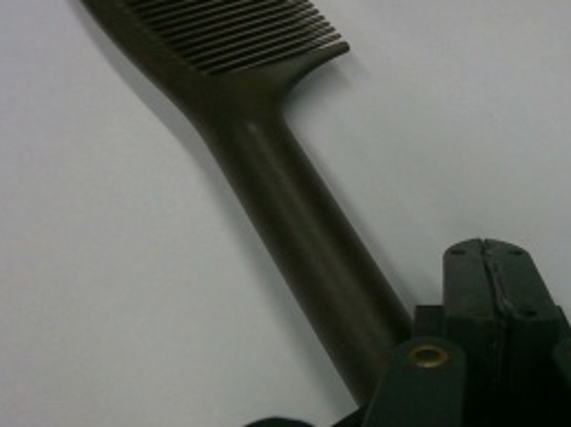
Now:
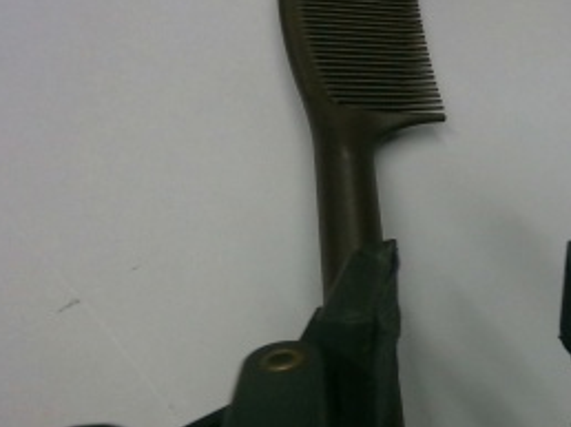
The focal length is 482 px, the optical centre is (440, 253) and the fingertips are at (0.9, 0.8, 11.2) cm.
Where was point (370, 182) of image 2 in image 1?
[296, 151]
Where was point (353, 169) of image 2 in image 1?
[268, 142]
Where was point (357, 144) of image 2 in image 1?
[259, 113]
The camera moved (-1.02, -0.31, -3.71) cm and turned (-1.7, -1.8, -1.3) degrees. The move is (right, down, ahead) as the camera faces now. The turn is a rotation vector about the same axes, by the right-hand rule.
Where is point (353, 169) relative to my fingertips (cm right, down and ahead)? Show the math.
In image 1: (268, 142)
Lens distortion: small
With the camera's turn undone = (268, 142) rotated by (1.7, 1.8, 1.3) degrees = (286, 124)
Shift in x = 286 - 353 = -67 px
Pixels from centre = 286 - 440 = -154 px
Depth = (focal length * move right - pixels from centre * move ahead) / shift = (482 * (-1.02) - (-154) * (-3.71)) / (-67) = (-491.64 - 571.34) / (-67) = -1062.98 / (-67) = 15.9 cm
Right of the camera = (x - centre x) * depth / focal length = (353 - 440) * 15.9 / 482 = -2.9 cm
Down from the camera = (y - centre y) * depth / focal length = (169 - 253) * 15.9 / 482 = -2.8 cm
From the fingertips = (right, down, depth) - fingertips = (-2.9, -2.8, 15.9) - (0.9, 0.8, 11.2) = (-3.8, -3.6, 4.7) cm
Is that point where the fingertips would close? no
